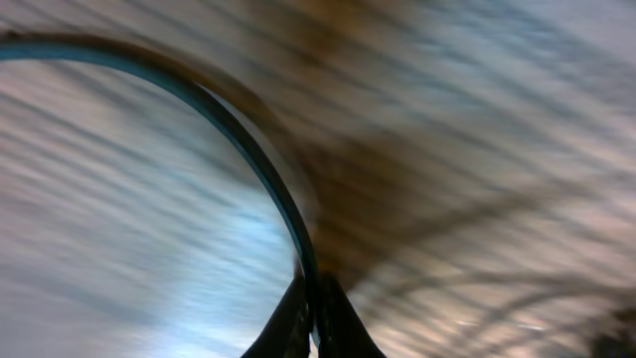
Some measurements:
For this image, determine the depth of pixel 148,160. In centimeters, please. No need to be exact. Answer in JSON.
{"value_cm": 7}

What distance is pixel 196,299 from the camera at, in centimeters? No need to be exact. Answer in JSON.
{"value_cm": 10}

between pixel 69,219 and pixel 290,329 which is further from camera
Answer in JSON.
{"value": "pixel 69,219"}

